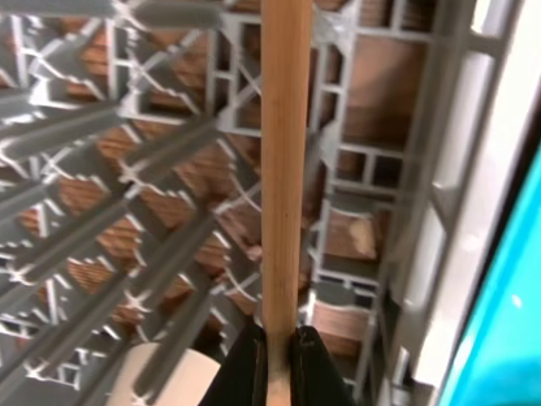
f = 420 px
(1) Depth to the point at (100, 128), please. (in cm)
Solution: 20.4 cm
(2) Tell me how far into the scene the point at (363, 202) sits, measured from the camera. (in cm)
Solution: 21.2 cm
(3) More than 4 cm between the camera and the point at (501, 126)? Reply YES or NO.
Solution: YES
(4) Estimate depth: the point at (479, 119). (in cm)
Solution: 11.1 cm
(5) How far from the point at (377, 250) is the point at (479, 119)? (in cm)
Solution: 13.0 cm
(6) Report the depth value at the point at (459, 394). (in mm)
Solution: 259 mm
